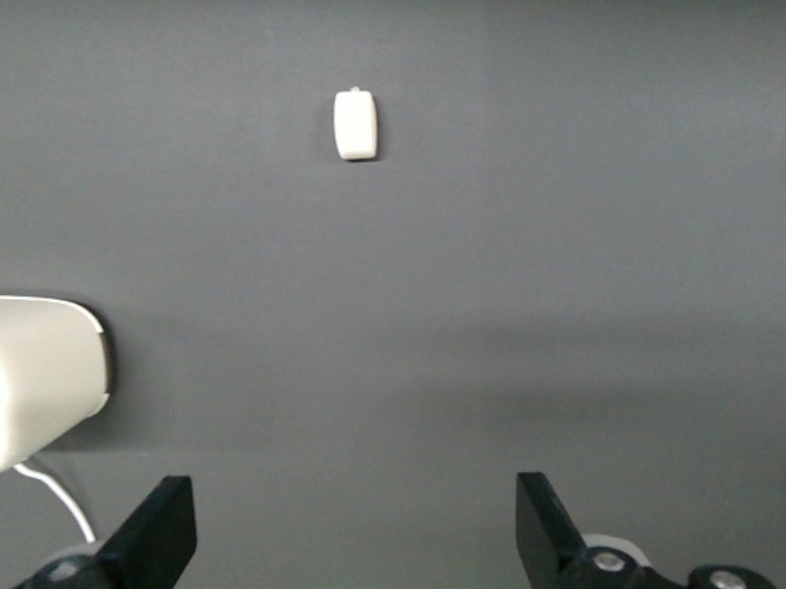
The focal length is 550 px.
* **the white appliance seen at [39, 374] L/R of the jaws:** left
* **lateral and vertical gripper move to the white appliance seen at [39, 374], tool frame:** 30.2 cm to the left, 3.0 cm down
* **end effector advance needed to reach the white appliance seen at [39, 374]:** 31.7 cm
